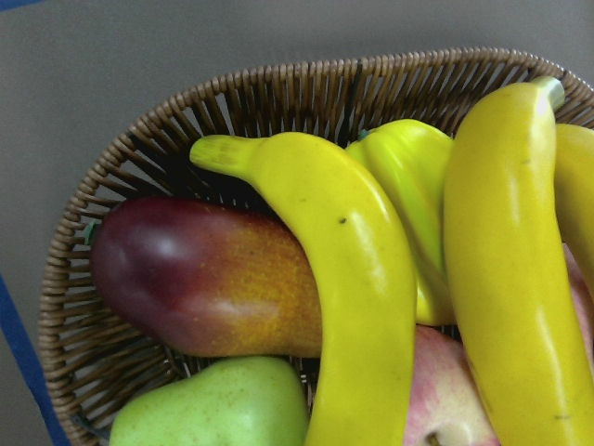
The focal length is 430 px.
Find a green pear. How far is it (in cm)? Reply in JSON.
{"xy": [246, 400], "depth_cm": 17.2}
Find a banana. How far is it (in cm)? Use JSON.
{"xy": [508, 282], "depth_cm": 14.3}
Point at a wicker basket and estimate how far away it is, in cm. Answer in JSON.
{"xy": [99, 362], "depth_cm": 19.6}
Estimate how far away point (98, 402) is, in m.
0.192
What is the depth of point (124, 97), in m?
0.213
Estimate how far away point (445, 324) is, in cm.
18.9
